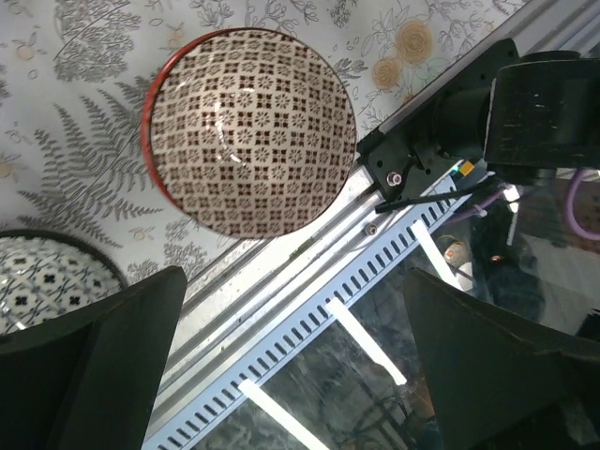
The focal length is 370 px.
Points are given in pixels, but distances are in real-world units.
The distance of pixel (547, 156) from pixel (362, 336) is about 9.5 inches.
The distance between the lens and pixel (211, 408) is 13.6 inches.
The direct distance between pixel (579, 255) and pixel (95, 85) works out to 22.8 inches.
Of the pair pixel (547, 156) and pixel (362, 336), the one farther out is pixel (362, 336).
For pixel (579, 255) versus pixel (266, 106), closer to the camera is pixel (266, 106).
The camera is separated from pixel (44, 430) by 2.8 inches.
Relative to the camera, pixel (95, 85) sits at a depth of 10.1 inches.
